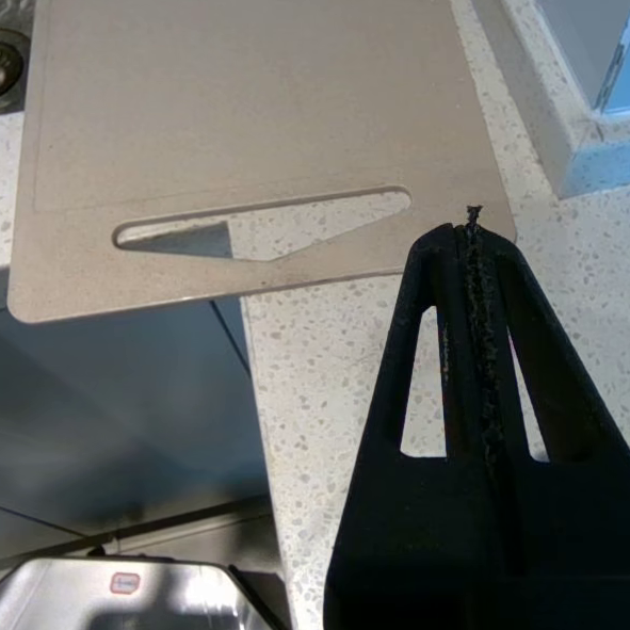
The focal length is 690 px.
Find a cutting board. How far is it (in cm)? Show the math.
Pixel: (251, 85)
Edges: (26, 107), (462, 48)
Size in pixels = sqrt((462 - 26)**2 + (107 - 48)**2) = 440 px
Actual size ~ 23.6 cm
Distance = focal length * actual size / size in pixels = 690 * 23.6 / 440 = 37.0 cm
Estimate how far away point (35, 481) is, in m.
0.628
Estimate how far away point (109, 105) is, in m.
0.363
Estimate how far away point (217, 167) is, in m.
0.340
